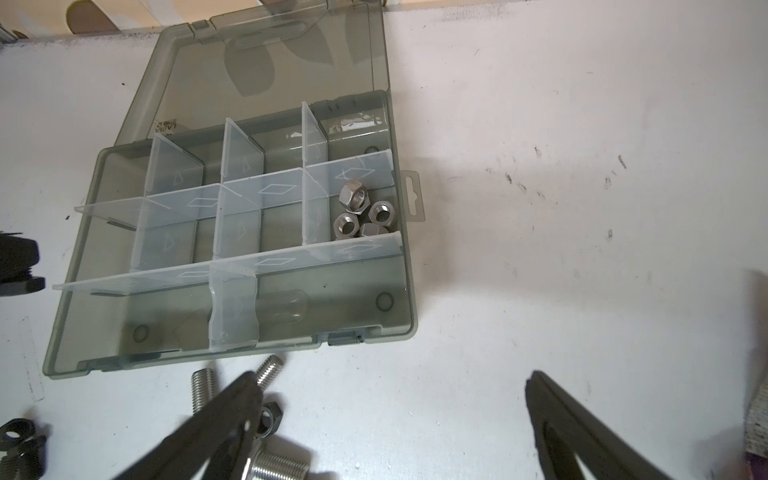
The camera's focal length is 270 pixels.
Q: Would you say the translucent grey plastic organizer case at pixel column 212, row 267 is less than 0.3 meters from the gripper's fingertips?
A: Yes
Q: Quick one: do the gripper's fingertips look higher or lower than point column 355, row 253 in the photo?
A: Lower
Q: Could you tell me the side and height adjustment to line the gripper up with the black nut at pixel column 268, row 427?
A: 0.099 meters left / 0.141 meters down
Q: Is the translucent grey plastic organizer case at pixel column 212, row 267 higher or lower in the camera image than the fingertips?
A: Higher
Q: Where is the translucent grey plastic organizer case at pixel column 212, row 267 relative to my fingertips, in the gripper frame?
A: 0.135 meters left / 0.022 meters down / 0.111 meters forward
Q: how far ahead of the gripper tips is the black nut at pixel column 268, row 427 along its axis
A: About 0.070 meters
